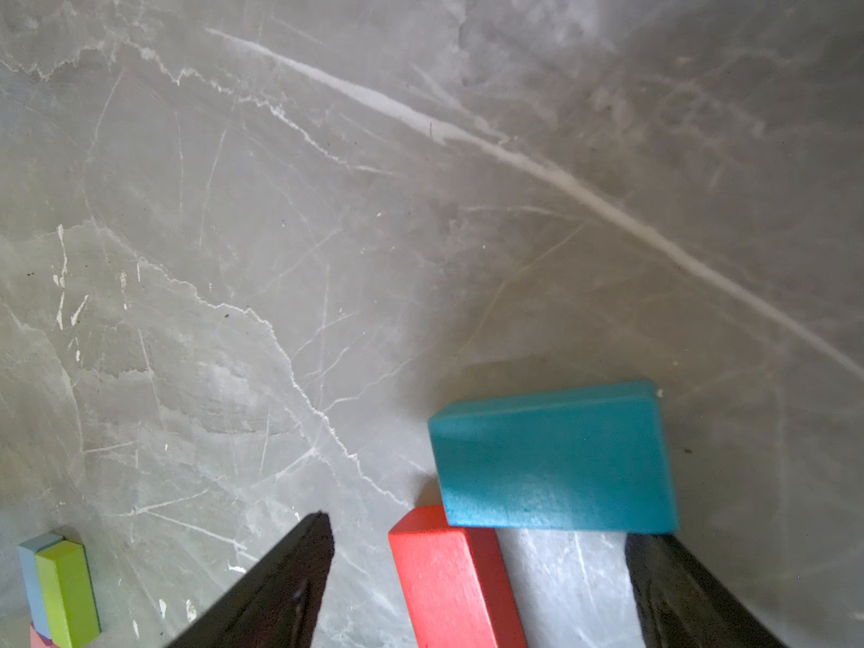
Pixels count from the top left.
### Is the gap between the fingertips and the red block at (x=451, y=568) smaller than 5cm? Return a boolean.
true

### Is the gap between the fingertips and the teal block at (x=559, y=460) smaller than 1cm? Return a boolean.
false

